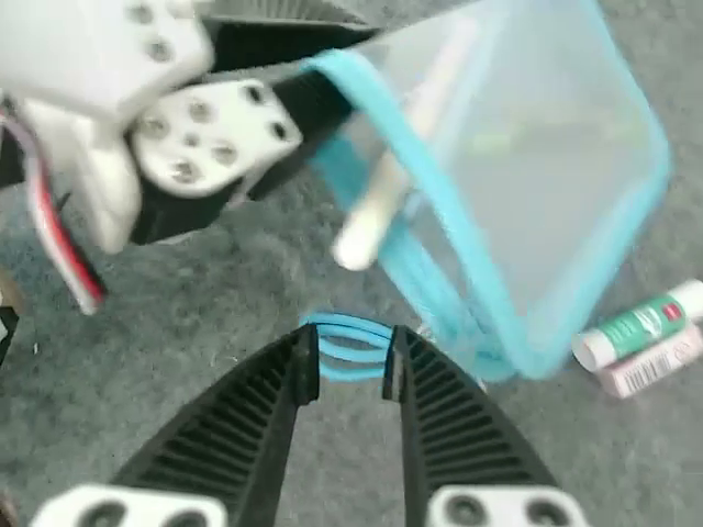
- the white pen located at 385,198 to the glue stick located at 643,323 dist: 7.8 inches
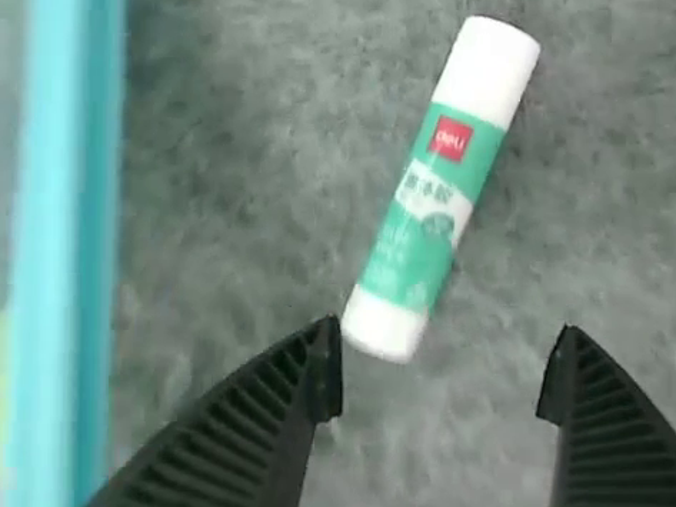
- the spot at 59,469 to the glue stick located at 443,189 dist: 3.9 inches
